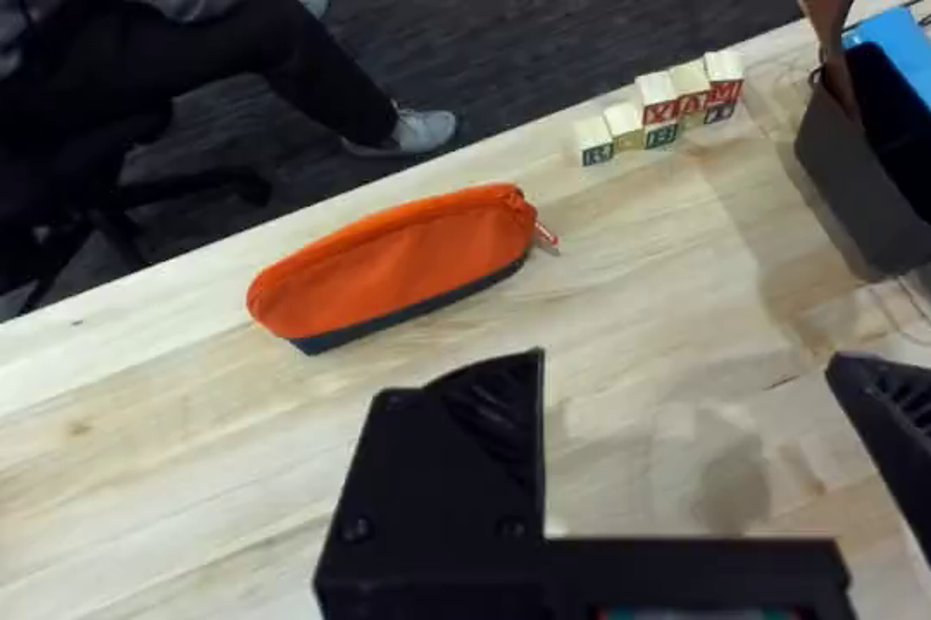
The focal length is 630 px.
the pouch tip-to-tip length: 23 cm
the blocks distance from viewpoint: 55 cm
